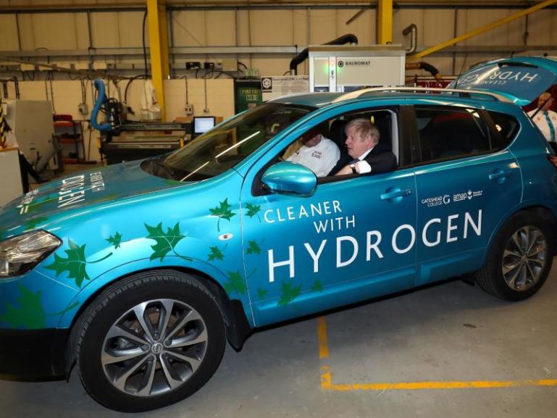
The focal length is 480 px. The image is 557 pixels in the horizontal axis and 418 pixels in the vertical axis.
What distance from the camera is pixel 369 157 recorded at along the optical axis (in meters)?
3.07

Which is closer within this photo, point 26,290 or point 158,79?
point 26,290

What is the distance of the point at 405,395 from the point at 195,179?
161cm

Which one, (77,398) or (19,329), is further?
(77,398)

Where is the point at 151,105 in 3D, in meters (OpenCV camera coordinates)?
(-3.35, -2.72, 12.67)

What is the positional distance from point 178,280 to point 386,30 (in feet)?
40.2

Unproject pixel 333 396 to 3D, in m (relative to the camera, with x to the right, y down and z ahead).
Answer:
(0.29, 1.00, 2.58)

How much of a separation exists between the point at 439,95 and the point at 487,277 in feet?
4.41

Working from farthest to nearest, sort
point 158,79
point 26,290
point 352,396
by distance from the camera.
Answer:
point 158,79, point 352,396, point 26,290

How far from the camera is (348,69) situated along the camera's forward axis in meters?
6.51

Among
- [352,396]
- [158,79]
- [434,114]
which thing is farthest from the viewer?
[158,79]

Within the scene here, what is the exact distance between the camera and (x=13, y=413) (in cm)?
250

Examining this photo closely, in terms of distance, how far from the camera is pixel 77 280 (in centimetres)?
216

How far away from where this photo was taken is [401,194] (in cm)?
289

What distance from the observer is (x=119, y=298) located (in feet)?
7.34

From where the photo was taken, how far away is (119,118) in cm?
1022

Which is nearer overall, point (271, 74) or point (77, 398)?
point (77, 398)

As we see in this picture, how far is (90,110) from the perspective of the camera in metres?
13.9

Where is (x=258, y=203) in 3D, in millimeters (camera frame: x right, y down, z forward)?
(-101, -30, 2505)

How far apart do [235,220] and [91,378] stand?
3.29 ft

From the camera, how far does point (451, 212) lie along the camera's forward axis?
311 centimetres

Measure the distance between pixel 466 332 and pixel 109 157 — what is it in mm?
6487

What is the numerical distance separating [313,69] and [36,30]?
37.8ft
